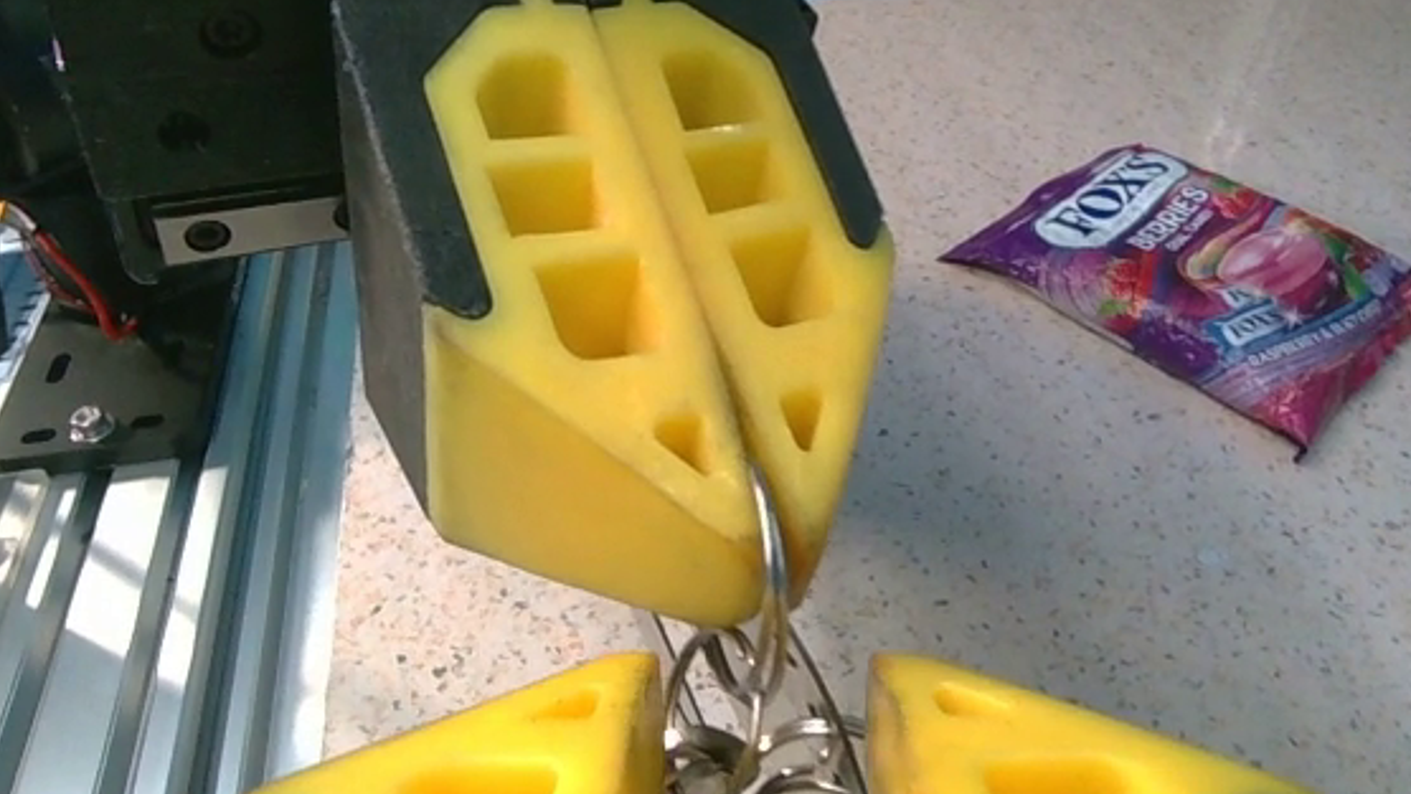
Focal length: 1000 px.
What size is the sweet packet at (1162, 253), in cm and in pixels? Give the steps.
Real span ≈ 16.4 cm
Endpoints: (1038, 187), (1376, 368)
Span in pixels = √((1376 - 1038)² + (368 - 187)²) = 383 px
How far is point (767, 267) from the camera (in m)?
0.106
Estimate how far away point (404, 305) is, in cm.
9.4
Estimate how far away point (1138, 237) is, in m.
0.422
